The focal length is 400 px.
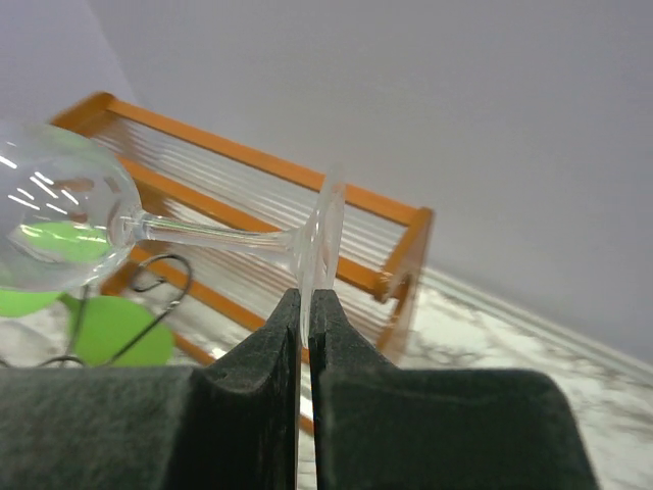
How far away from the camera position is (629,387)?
55.5 centimetres

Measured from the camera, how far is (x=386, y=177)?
0.624 metres

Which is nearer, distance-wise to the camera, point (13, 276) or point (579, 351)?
point (13, 276)

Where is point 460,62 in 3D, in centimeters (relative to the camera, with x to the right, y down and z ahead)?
(14.5, -20.2, 43.9)

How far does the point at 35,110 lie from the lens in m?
0.716

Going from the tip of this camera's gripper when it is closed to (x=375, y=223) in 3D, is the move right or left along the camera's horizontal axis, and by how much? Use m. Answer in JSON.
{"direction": "right", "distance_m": 0.055}

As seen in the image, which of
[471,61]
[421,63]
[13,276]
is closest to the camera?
[13,276]

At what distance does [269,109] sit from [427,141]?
27.9 cm

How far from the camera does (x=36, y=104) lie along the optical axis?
0.715 metres

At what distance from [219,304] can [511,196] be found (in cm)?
39.8

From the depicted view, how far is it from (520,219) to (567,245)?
6.7cm

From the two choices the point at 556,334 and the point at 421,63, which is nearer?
the point at 421,63

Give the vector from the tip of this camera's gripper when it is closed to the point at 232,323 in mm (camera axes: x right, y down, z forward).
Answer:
(-152, 107, 511)

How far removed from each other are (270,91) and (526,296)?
0.518 meters

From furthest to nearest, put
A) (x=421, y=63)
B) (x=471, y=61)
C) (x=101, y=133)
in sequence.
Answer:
(x=101, y=133), (x=421, y=63), (x=471, y=61)

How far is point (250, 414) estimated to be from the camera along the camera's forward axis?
0.047 meters

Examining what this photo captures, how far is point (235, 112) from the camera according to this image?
28.49 inches

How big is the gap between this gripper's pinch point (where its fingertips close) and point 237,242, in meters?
0.034

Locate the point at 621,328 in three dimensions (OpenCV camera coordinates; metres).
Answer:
(0.418, 0.116, 0.565)

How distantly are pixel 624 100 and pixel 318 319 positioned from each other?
0.420 metres

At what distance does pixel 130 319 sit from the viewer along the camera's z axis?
15.39 inches

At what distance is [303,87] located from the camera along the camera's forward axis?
59.4 cm

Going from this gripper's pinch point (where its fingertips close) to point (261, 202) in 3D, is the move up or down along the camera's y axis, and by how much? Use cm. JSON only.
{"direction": "up", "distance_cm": 6.7}

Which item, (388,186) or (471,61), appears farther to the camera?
(388,186)

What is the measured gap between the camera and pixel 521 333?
617 millimetres

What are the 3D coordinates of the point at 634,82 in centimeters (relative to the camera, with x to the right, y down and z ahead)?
(27.9, -15.0, 36.3)

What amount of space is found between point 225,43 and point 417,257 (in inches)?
18.31
